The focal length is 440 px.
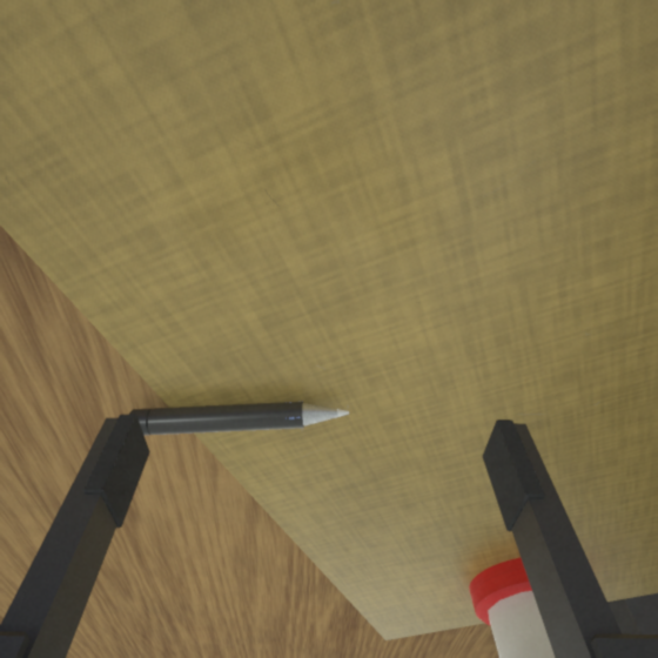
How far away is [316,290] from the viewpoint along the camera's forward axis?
0.594 feet

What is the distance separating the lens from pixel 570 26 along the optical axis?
0.128 metres

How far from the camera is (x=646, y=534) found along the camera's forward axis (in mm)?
314

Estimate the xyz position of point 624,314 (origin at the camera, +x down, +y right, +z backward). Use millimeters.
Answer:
(-6, 130, -193)

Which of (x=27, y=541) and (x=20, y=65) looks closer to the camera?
(x=20, y=65)

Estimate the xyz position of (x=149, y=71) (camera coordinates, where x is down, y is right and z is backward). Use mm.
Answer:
(-78, -54, -132)

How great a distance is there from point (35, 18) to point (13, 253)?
0.277 feet

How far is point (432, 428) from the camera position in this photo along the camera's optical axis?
23.6 centimetres

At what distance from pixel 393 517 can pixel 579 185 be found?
0.227 meters

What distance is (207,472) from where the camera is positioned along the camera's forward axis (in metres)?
0.260

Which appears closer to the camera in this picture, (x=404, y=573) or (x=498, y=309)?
(x=498, y=309)

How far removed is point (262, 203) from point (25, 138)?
0.256 feet

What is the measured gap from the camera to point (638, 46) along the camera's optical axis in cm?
13.2

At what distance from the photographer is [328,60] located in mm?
132

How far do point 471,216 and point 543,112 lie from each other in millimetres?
39

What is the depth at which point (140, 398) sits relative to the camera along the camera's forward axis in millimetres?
221

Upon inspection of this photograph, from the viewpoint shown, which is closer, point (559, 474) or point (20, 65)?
point (20, 65)
